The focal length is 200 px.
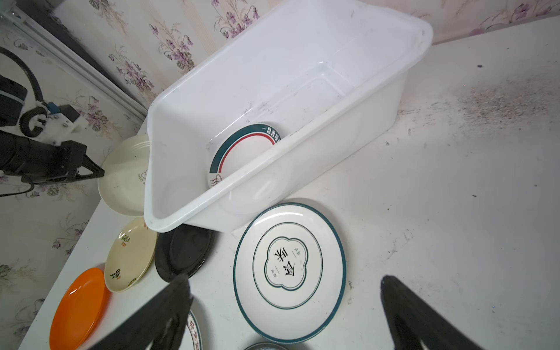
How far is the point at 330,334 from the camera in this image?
25.4 centimetres

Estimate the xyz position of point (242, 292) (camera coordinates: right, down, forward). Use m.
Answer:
(-0.066, 0.177, 0.313)

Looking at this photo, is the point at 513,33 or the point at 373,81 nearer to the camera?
the point at 373,81

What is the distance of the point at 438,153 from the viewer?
0.980 ft

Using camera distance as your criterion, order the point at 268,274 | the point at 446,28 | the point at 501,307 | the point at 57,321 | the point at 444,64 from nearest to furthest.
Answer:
the point at 501,307, the point at 268,274, the point at 444,64, the point at 446,28, the point at 57,321

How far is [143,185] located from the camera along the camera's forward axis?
1.579 ft

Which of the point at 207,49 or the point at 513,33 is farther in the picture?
the point at 207,49

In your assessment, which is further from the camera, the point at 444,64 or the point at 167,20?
the point at 167,20

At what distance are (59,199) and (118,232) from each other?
0.253m

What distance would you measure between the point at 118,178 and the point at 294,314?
488 mm

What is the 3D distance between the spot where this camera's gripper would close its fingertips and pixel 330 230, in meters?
0.214

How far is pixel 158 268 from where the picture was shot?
382mm

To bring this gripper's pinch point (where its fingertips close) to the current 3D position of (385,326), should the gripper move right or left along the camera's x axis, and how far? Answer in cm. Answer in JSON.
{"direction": "right", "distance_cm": 4.3}

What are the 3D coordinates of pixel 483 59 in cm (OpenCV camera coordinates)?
(34.5, -18.5, 33.7)

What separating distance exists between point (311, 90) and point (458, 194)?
335mm

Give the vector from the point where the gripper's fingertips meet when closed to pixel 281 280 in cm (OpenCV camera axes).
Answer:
(-0.3, 10.6, 21.1)

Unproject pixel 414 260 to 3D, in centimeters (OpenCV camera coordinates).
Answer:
(16.9, 10.5, 25.3)

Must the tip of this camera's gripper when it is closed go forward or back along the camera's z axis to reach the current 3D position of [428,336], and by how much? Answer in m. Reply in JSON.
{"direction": "back", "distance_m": 0.037}

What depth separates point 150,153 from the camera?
1.088ft

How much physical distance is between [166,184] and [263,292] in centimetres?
22.3

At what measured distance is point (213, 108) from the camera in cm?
46.7

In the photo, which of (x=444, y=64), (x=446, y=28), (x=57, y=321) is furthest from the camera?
(x=57, y=321)

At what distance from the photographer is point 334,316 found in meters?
0.261

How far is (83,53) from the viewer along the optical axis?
2.052 ft

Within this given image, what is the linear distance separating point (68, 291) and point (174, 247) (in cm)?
30.1

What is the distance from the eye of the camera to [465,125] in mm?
302

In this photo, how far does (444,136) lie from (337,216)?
0.666 ft
